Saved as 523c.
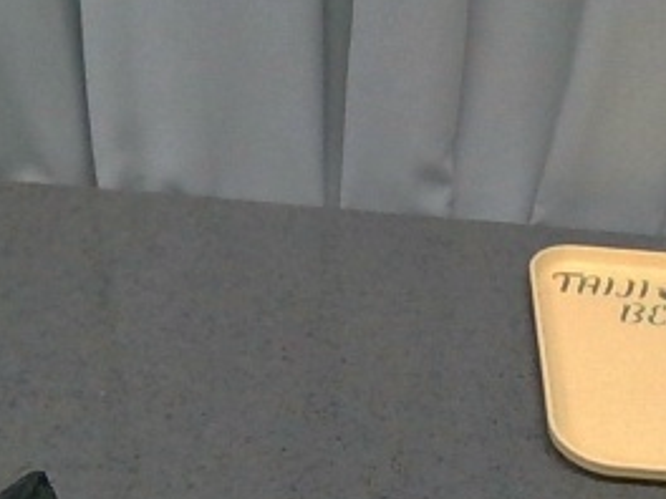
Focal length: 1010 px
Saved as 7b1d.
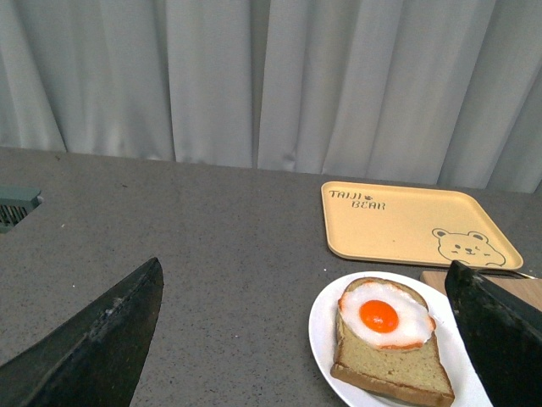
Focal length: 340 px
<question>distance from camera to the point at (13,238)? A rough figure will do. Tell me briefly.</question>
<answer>Approximately 521 millimeters.</answer>
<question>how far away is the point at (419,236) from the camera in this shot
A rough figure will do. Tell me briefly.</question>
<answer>Depth: 577 millimeters.</answer>
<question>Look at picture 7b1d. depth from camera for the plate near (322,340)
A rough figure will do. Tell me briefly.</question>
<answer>Roughly 364 millimeters from the viewpoint.</answer>
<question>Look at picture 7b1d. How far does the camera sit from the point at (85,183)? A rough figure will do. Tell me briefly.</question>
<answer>About 671 millimeters.</answer>
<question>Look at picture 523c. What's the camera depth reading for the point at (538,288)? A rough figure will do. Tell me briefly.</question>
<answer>Its depth is about 656 millimeters.</answer>
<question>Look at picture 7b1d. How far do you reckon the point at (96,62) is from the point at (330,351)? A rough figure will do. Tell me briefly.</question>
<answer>Somewhere around 678 millimeters.</answer>
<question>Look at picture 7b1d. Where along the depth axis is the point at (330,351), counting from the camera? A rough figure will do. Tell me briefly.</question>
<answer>353 millimeters or so.</answer>
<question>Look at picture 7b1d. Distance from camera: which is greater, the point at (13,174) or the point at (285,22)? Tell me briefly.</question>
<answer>I think the point at (13,174).</answer>
